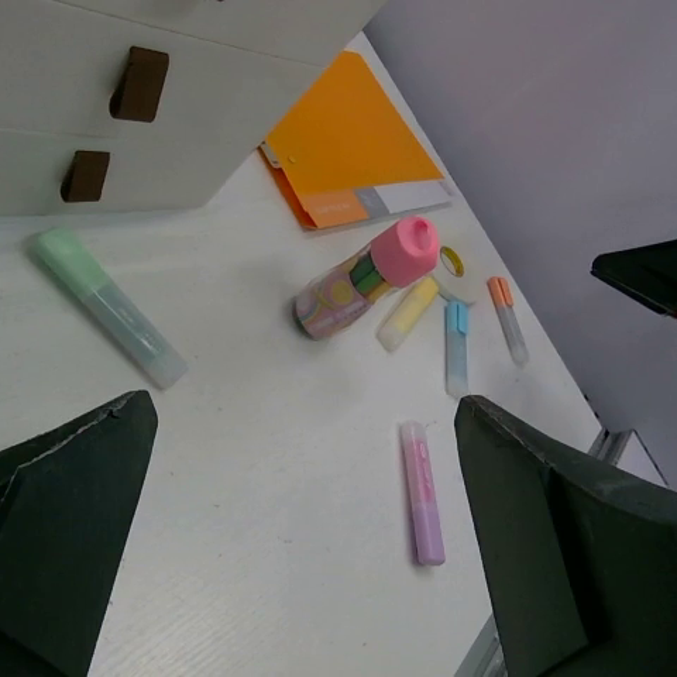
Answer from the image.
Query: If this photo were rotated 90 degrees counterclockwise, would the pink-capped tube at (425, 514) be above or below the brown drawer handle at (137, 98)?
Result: above
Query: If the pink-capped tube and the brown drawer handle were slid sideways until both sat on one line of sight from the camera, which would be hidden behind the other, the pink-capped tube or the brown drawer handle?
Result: the pink-capped tube
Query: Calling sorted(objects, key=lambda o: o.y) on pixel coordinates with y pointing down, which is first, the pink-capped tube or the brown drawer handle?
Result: the brown drawer handle
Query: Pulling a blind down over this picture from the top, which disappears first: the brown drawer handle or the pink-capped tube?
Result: the brown drawer handle
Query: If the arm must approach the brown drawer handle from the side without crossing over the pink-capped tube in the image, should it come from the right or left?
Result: left
